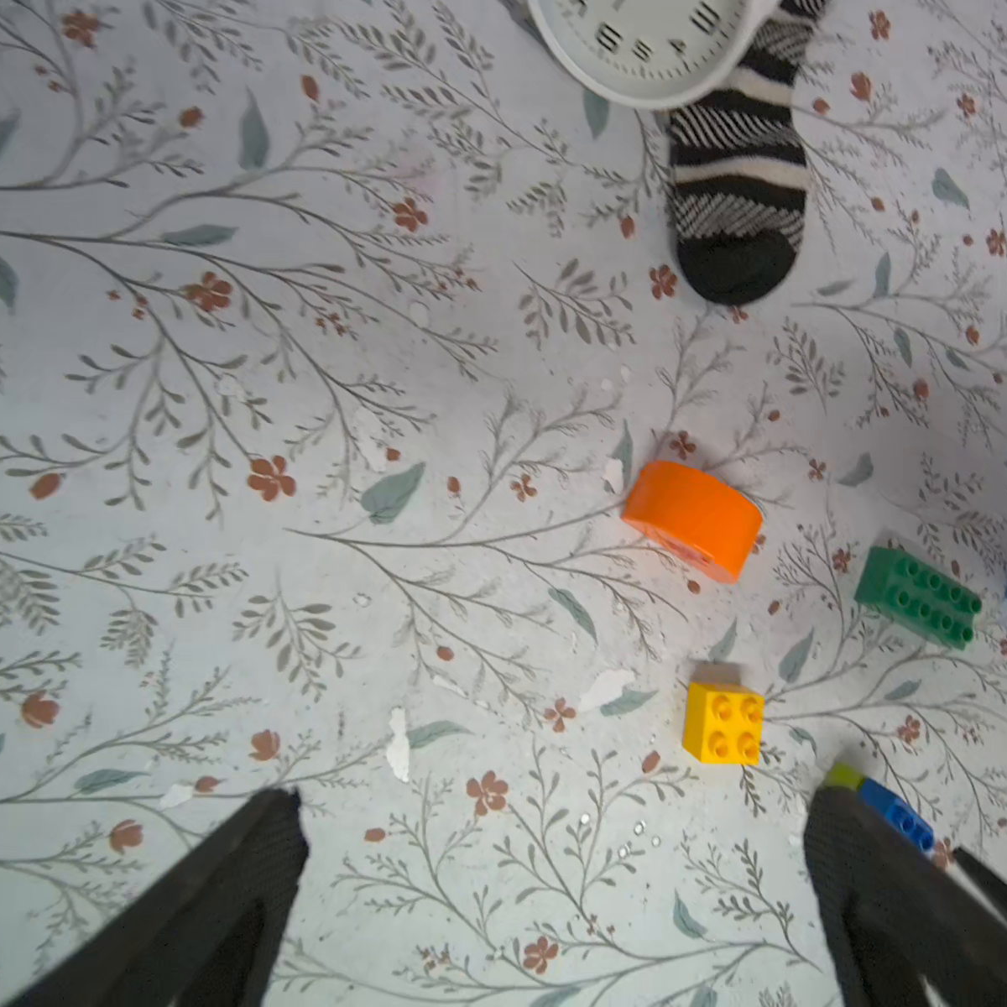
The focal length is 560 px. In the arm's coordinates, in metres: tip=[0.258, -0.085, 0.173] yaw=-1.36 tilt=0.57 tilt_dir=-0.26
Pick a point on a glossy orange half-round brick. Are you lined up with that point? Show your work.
Glossy orange half-round brick: at (692, 518)
Going straight down, the gripper lands at: (467, 628)
Offset right in the picture ≈ 0.098 m
Offset up in the picture ≈ 0.047 m
Picture right, in the arm's axes = (cos(yaw), sin(yaw)) = (cos(-1.36), sin(-1.36)) = (0.209, -0.978)
Picture up, in the arm's axes = (-sin(yaw), cos(yaw)) = (0.978, 0.209)
Move = offset right * picture right + offset up * picture up = 0.098 * (0.209, -0.978) + 0.047 * (0.978, 0.209) = (0.066, -0.086) m
New position = tip + move = (0.258, -0.085) + (0.066, -0.086) = (0.324, -0.171) m
Length of the move = sqrt(0.066^2 + (-0.086)^2) = 0.108 m
Lined up (within 0.02 m)? 0.108 >= 0.02, so no
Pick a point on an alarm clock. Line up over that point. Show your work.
Alarm clock: at (638, 44)
Going straight down, the gripper lands at: (467, 628)
Offset right in the picture ≈ 0.073 m
Offset up in the picture ≈ 0.245 m
Picture right, in the arm's axes = (cos(yaw), sin(yaw)) = (cos(-1.36), sin(-1.36)) = (0.209, -0.978)
Picture up, in the arm's axes = (-sin(yaw), cos(yaw)) = (0.978, 0.209)
Move = offset right * picture right + offset up * picture up = 0.073 * (0.209, -0.978) + 0.245 * (0.978, 0.209) = (0.255, -0.020) m
New position = tip + move = (0.258, -0.085) + (0.255, -0.020) = (0.513, -0.105) m
Length of the move = sqrt(0.255^2 + (-0.020)^2) = 0.256 m
Lined up to begin with (within 0.02 m)? 0.256 >= 0.02, so no
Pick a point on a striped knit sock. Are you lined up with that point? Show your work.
Striped knit sock: at (739, 174)
Going straight down, the gripper lands at: (467, 628)
Offset right in the picture ≈ 0.137 m
Offset up in the picture ≈ 0.211 m
Picture right, in the arm's axes = (cos(yaw), sin(yaw)) = (cos(-1.36), sin(-1.36)) = (0.209, -0.978)
Picture up, in the arm's axes = (-sin(yaw), cos(yaw)) = (0.978, 0.209)
Move = offset right * picture right + offset up * picture up = 0.137 * (0.209, -0.978) + 0.211 * (0.978, 0.209) = (0.235, -0.090) m
New position = tip + move = (0.258, -0.085) + (0.235, -0.090) = (0.493, -0.175) m
Length of the move = sqrt(0.235^2 + (-0.090)^2) = 0.252 m
Lined up (within 0.02 m)? 0.252 >= 0.02, so no
